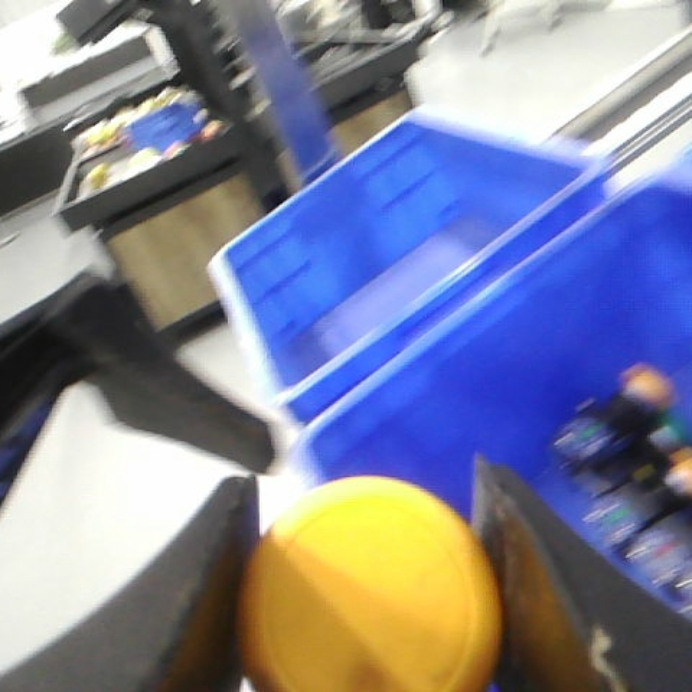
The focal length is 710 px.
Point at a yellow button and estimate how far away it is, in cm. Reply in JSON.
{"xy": [372, 591], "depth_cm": 9.4}
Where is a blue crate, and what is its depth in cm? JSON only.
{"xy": [362, 263], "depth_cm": 95.0}
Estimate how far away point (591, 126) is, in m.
1.00
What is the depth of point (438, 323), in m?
0.50
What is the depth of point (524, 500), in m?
0.10
